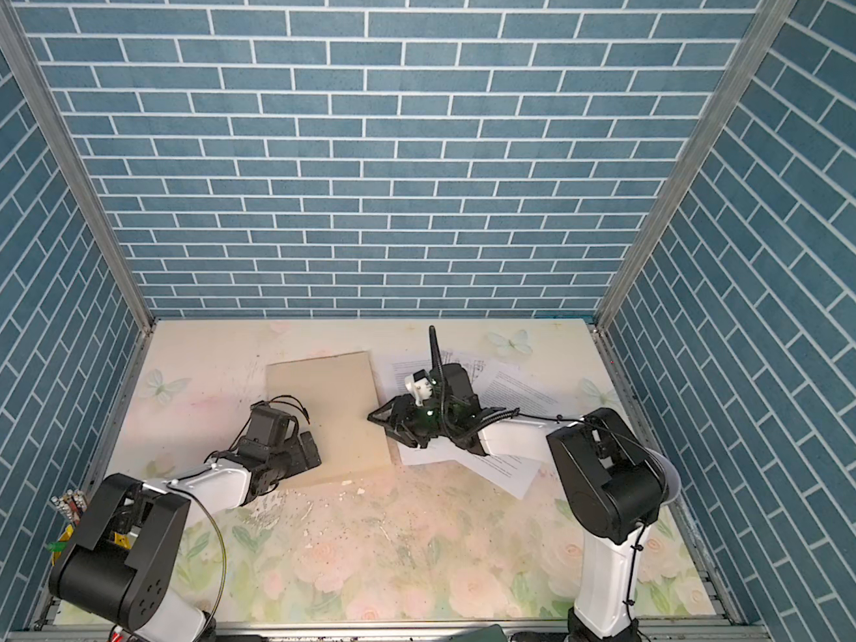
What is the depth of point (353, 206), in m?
1.028
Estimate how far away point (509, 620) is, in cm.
81.2
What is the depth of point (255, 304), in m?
1.246
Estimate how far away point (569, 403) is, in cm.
109.3
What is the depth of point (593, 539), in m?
0.552
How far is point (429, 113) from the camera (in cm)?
87.8
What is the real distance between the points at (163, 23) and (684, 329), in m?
1.104
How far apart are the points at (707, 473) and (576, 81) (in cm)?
76.2
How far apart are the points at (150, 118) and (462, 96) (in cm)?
57.4
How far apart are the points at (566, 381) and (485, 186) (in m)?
0.482
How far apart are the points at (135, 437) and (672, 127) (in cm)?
124.0
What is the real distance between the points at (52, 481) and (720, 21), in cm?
140.0
